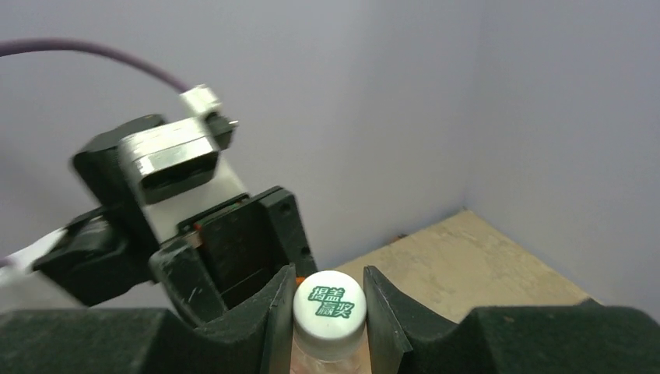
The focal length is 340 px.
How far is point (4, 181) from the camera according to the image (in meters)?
0.521

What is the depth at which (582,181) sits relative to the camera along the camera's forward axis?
24.97 inches

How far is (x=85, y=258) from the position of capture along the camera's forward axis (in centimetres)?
25.2

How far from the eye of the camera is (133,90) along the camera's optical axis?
534mm

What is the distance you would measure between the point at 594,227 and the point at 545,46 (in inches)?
13.96

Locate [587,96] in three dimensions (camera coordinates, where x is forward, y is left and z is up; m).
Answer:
(0.582, -0.438, 0.164)

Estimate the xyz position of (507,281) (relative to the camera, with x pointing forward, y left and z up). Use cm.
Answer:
(73.6, -37.7, -19.9)

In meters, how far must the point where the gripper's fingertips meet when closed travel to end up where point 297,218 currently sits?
0.084

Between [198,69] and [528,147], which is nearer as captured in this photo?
[198,69]

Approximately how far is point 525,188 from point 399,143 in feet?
0.986

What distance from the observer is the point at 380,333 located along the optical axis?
0.263 feet

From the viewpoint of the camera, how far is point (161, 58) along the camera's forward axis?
52.8cm

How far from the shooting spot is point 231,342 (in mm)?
42

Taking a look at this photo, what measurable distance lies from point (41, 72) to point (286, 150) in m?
0.391

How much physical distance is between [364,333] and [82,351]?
10.7 centimetres

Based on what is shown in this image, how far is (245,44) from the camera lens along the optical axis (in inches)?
22.33

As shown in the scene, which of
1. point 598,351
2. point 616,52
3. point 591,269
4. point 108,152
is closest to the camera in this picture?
point 598,351

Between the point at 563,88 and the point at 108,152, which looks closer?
the point at 108,152

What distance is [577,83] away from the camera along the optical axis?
1.933ft

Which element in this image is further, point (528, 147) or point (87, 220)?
point (528, 147)

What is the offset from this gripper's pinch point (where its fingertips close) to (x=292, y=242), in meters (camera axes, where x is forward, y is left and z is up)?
(0.074, 0.026, 0.002)

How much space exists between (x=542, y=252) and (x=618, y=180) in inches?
9.66

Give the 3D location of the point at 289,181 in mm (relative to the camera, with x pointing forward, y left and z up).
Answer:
(716, 99, 20)

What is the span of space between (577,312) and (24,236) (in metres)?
0.769

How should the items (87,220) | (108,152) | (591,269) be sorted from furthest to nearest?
(591,269) → (87,220) → (108,152)

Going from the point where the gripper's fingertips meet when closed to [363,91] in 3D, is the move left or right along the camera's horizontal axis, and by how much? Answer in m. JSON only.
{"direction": "right", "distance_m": 0.059}

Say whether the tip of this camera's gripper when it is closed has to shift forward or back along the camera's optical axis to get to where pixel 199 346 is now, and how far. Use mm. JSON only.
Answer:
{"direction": "back", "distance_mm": 108}
